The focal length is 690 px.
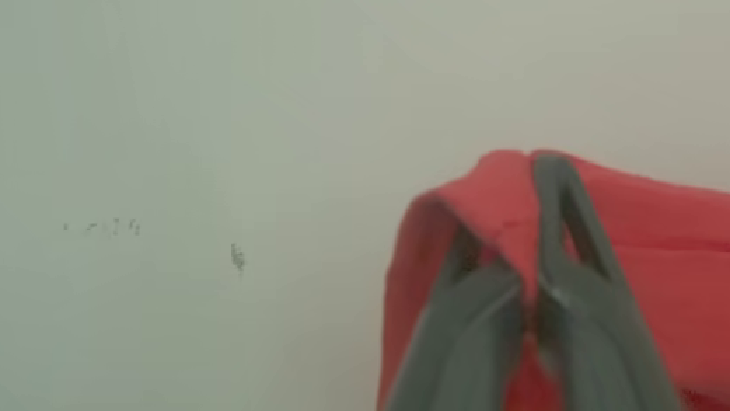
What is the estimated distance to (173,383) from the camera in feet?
0.763

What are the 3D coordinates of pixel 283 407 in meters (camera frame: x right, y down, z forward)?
(-0.026, 0.069, 0.246)

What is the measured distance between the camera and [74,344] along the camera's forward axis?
0.221 m

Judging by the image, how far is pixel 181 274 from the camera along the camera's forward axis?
22.1 cm

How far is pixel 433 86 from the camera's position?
8.63 inches

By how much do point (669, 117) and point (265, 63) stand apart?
0.151 meters

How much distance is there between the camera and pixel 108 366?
0.226 metres

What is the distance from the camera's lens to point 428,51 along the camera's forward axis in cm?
21.5

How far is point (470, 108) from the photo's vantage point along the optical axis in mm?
224

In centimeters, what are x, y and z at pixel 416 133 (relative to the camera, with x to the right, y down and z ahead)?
(1.8, -2.4, 22.3)

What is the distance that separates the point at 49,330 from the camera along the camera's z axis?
8.58 inches

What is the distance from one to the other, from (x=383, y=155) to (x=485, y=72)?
44 mm

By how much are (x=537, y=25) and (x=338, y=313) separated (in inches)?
4.69

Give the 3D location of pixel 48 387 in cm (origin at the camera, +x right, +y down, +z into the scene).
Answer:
(-9.2, 5.4, 22.4)

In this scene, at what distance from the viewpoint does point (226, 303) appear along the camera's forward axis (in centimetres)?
22.8
